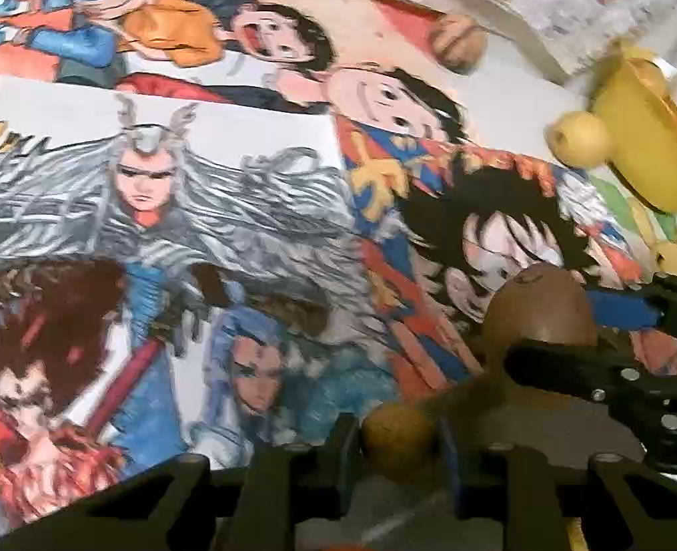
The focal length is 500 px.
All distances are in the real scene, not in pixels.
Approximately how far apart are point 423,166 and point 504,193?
6.8cm

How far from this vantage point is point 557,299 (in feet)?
0.63

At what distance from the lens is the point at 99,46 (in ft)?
0.81

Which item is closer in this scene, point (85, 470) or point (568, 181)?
point (85, 470)

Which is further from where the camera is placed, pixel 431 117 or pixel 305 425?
pixel 431 117

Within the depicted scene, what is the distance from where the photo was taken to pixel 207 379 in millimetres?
190

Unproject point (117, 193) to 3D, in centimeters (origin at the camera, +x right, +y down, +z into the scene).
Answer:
(-10.2, -3.8, 20.9)

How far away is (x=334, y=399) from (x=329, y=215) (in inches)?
3.97

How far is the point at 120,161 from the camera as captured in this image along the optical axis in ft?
0.72

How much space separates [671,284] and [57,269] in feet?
0.94

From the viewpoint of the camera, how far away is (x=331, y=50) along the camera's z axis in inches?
13.61

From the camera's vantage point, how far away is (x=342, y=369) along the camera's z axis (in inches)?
8.63

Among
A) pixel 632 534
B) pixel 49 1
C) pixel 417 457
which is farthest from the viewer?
pixel 49 1

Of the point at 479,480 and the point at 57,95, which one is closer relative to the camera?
the point at 479,480

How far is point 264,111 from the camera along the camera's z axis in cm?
28.1

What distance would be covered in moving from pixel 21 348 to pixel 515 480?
171 millimetres

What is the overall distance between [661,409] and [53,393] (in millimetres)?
216

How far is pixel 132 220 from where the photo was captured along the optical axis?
0.21 metres

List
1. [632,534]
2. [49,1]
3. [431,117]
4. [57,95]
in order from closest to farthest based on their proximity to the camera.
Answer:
[632,534]
[57,95]
[49,1]
[431,117]

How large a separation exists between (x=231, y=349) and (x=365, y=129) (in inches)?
6.87

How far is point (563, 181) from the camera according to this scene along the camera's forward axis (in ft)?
1.29

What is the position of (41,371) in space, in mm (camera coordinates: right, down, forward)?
(-113, 33, 159)

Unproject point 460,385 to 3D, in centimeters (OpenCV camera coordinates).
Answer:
(6.1, 5.5, 23.9)
